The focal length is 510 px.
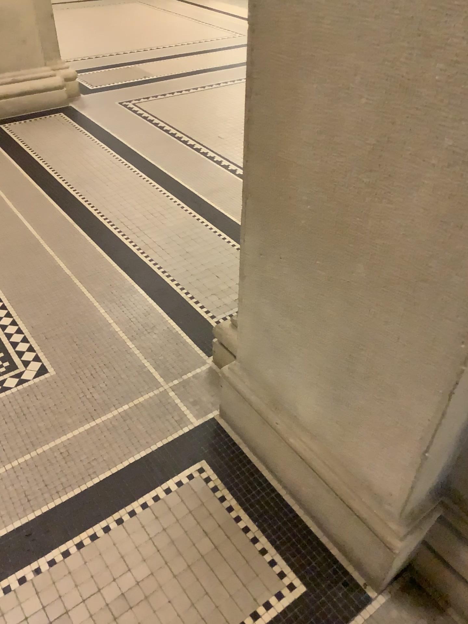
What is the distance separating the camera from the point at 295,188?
107cm

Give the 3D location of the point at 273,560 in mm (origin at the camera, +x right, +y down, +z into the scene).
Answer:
(107, 686, 1381)

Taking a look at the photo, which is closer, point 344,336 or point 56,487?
point 344,336

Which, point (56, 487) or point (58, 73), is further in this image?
point (58, 73)

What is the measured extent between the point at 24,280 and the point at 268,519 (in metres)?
1.56

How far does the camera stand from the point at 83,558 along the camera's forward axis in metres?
1.38

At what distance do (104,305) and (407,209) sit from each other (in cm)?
162

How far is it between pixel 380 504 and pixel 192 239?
175cm

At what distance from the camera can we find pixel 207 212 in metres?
2.89

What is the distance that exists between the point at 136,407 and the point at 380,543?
35.8 inches

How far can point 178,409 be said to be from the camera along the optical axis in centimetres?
179

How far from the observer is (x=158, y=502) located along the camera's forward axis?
151 centimetres

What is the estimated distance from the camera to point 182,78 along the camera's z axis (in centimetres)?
495

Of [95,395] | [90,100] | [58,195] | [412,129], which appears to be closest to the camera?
[412,129]

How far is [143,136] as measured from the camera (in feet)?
12.3

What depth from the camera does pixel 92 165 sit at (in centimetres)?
334

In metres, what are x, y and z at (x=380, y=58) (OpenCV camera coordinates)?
(0.23, -0.38, 0.79)

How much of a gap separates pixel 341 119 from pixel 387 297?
334mm

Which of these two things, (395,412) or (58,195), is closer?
(395,412)

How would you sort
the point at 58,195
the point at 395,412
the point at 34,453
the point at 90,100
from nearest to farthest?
the point at 395,412, the point at 34,453, the point at 58,195, the point at 90,100

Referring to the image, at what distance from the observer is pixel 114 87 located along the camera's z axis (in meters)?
4.63

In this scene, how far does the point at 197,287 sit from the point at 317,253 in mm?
1277

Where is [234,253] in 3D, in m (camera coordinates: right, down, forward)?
(0.00, -0.26, 2.60)
